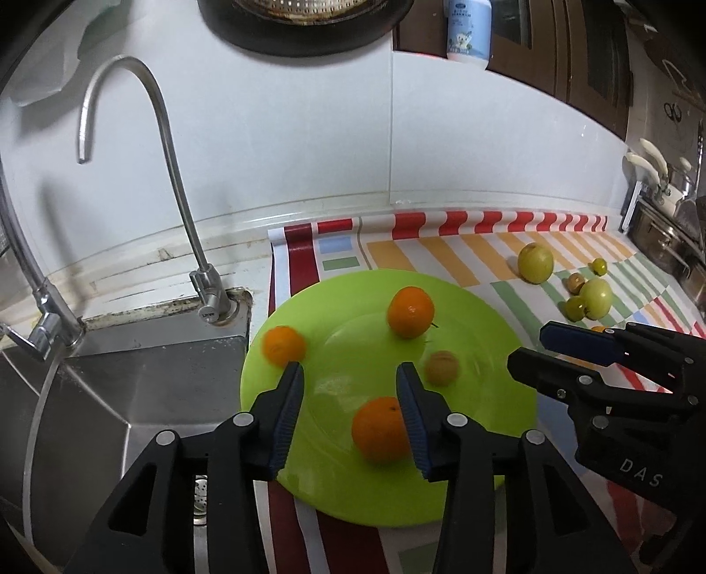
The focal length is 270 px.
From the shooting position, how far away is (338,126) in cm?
26.1

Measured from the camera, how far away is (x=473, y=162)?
31.7 cm

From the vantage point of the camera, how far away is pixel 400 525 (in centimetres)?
10.5

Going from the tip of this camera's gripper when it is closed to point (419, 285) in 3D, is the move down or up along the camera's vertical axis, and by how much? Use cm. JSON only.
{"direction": "up", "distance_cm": 4.9}

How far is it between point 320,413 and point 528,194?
458 millimetres

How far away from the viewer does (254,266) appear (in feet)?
1.050

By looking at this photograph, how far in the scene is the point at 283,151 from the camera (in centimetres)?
26.8

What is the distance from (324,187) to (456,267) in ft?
0.611

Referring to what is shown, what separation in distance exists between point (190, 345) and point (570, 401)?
314 mm

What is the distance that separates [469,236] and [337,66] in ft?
0.948

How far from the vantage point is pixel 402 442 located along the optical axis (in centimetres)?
13.0

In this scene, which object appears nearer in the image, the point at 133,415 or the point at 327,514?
the point at 327,514

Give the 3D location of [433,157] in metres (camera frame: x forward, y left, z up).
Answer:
(0.306, -0.109, 0.185)

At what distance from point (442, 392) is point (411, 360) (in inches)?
1.48

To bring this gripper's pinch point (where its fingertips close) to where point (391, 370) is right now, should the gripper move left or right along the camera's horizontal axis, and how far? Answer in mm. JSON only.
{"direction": "right", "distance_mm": 32}

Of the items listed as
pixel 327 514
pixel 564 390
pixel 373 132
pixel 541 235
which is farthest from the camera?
pixel 541 235

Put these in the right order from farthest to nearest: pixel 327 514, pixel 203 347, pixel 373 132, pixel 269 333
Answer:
pixel 373 132
pixel 203 347
pixel 269 333
pixel 327 514

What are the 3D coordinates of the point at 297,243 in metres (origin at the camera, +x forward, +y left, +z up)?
(0.331, 0.065, 0.070)

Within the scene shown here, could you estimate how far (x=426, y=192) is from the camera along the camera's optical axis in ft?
1.113

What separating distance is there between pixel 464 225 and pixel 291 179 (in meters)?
0.247

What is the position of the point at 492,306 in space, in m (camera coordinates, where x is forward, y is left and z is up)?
(0.256, -0.148, -0.006)

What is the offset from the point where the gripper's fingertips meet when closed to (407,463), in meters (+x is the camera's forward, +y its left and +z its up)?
(0.012, -0.035, -0.066)

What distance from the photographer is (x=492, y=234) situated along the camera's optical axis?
0.372m

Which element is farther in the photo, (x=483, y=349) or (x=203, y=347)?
(x=203, y=347)

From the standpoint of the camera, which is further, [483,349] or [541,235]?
[541,235]

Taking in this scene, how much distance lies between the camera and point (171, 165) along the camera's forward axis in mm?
164

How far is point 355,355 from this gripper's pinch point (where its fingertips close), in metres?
0.083
